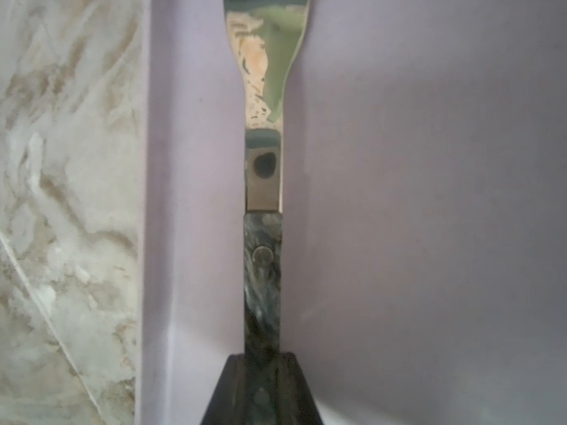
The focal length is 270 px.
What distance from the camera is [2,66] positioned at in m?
0.13

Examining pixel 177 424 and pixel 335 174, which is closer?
pixel 335 174

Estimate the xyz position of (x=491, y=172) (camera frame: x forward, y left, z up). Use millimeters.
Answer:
(72, -52, 9)

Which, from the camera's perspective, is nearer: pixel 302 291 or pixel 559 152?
pixel 559 152

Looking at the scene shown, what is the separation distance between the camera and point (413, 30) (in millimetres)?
72

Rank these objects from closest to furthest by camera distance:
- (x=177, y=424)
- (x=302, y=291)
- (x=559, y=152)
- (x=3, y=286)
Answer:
1. (x=559, y=152)
2. (x=302, y=291)
3. (x=177, y=424)
4. (x=3, y=286)

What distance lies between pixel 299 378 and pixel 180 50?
10.7 cm

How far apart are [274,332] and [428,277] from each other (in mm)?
46

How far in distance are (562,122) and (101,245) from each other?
0.541 ft

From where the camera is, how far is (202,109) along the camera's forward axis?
0.307ft

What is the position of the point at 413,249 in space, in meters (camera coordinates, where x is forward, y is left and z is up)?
(0.079, -0.036, -0.010)

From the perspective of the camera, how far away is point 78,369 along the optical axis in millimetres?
142

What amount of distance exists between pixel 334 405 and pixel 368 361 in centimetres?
2.1

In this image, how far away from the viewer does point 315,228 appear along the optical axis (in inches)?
3.42

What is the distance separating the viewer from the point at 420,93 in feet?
0.24

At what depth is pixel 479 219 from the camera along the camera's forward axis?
74 mm

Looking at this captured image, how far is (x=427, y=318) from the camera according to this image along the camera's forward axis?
0.08 m

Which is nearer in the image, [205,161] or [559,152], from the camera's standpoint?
[559,152]

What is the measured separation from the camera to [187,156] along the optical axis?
0.10 metres

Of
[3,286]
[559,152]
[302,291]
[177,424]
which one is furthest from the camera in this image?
[3,286]

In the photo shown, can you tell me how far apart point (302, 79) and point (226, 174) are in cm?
3.8

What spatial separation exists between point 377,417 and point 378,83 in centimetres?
9.5

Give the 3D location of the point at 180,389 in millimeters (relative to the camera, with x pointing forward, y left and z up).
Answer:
(113, 45, -72)
